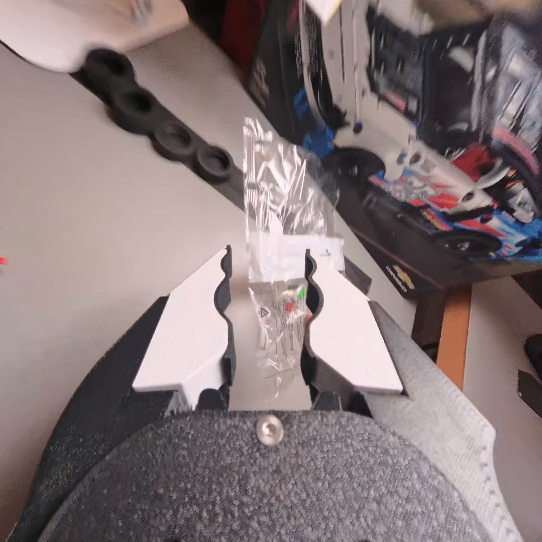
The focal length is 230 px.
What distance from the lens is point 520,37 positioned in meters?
0.154

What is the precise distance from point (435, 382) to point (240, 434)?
5.4 cm

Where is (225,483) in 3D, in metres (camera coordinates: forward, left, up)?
(0.042, 0.008, -0.039)

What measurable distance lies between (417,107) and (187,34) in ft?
1.024

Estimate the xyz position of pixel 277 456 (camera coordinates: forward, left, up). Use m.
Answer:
(0.046, -0.001, -0.037)

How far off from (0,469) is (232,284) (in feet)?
0.648

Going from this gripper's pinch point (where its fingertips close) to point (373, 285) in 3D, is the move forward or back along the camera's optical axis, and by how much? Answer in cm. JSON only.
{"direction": "forward", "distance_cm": 17.8}

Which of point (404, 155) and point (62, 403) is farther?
point (404, 155)

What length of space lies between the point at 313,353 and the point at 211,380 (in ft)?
0.106

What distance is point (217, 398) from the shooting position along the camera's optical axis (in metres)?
0.059

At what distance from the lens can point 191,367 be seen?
2.61 inches

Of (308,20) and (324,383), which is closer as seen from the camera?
(324,383)

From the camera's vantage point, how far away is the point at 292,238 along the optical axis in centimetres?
26.8

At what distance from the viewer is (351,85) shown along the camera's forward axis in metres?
0.233

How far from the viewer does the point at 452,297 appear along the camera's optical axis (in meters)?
0.327

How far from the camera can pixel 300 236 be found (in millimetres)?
273

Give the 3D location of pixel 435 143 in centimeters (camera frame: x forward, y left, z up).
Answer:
(21.6, -15.6, 12.1)

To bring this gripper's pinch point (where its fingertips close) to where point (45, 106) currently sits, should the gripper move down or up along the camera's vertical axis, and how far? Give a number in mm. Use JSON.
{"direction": "up", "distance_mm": 139}

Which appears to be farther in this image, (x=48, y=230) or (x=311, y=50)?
(x=311, y=50)

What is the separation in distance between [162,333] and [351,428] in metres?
0.062

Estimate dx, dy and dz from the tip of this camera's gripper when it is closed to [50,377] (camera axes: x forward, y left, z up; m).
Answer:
(0.013, 0.161, -0.092)

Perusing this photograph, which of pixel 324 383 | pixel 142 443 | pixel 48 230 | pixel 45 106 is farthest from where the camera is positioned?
pixel 45 106

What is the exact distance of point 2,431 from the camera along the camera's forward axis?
0.149 meters

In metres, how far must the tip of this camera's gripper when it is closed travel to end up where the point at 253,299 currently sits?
0.103

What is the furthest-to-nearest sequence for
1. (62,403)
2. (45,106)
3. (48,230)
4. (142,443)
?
(45,106)
(48,230)
(62,403)
(142,443)

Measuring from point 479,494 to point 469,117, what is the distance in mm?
260

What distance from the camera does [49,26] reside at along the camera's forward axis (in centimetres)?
22.7
